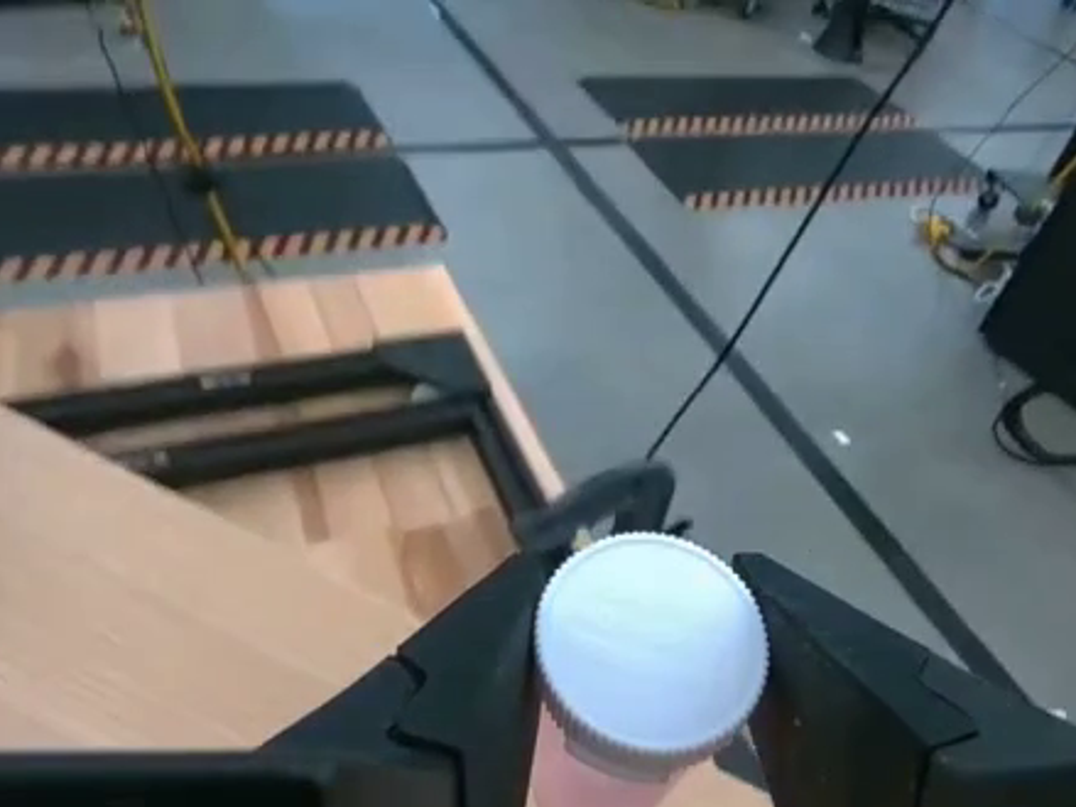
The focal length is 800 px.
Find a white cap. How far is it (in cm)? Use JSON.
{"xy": [650, 634], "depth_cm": 8.9}
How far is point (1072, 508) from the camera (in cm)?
176.6
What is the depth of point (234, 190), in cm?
212.9
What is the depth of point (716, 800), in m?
0.208
